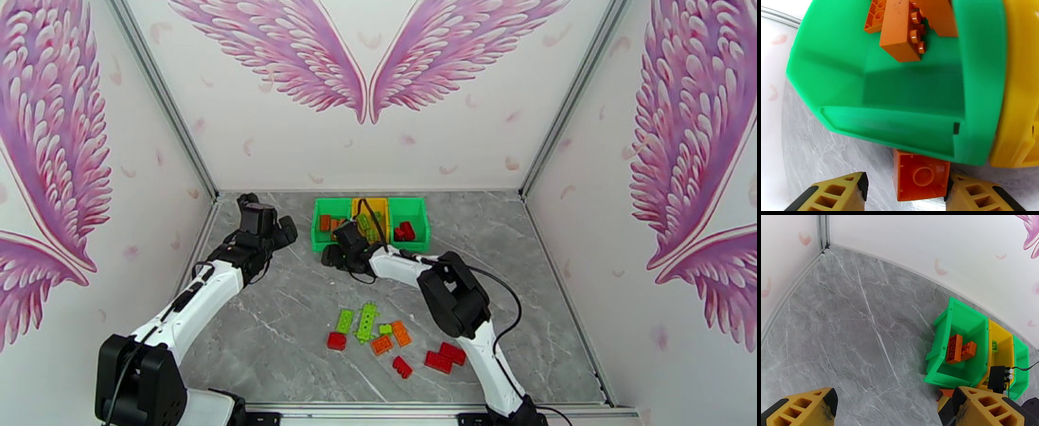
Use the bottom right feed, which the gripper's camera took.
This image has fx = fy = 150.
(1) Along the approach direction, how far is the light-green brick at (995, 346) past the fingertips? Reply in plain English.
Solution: 22.0cm in the pointing direction.
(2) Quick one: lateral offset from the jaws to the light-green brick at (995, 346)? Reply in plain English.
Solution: Approximately 29.2cm to the right.
